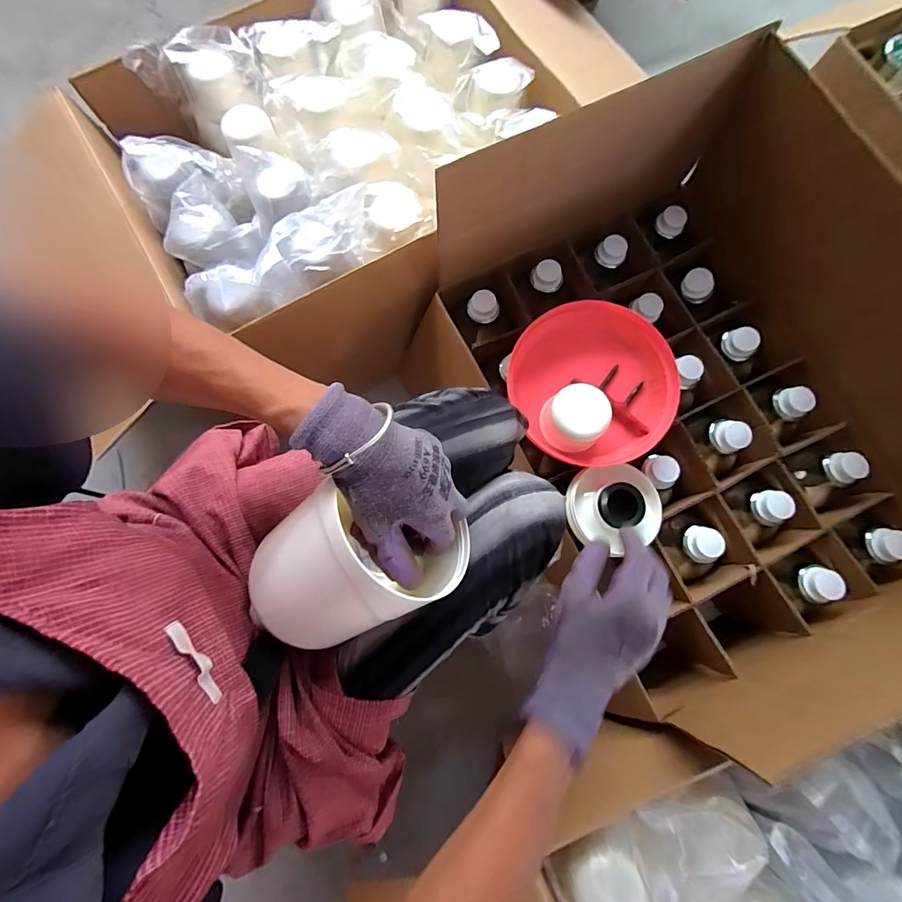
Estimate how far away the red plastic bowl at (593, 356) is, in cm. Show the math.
Opposite edges: (506, 383), (680, 383)
Real size ~ 24.4 cm
Apparent size = 680 - 506 = 174 px
Focal length ~ 440 px
Distance from the camera = focal length * real size / apparent size = 440 * 24.4 / 174 = 61.7 cm
